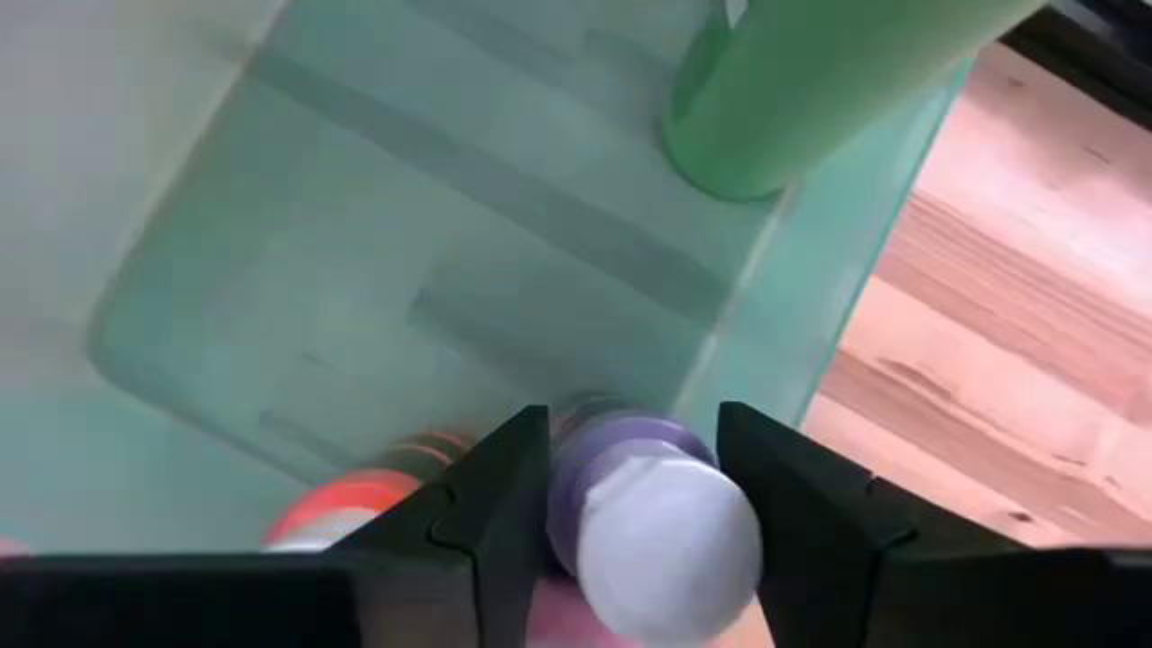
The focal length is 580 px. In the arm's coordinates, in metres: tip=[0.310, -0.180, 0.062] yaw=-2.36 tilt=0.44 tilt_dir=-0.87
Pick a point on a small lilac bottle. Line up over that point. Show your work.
Small lilac bottle: pixel (654, 528)
Spot straight below the gripper: (643, 421)
Gap right in the picture ≈ -0.002 m
Gap up in the picture ≈ -0.011 m
Picture right, in the arm's axes = (cos(yaw), sin(yaw)) = (cos(-2.36), sin(-2.36)) = (-0.710, -0.704)
Picture up, in the arm's axes = (-sin(yaw), cos(yaw)) = (0.704, -0.710)
Move = gap right · picture right + gap up · picture up = -0.002 · (-0.710, -0.704) + (-0.011) · (0.704, -0.710) = (-0.006, 0.009) m
Goal = tip + move = (0.310, -0.180) + (-0.006, 0.009) = (0.304, -0.171) m
Length of the move = √((-0.006)² + 0.009²) = 0.011 m
Lined up before the move (within 0.02 m)? 0.011 < 0.02, so yes
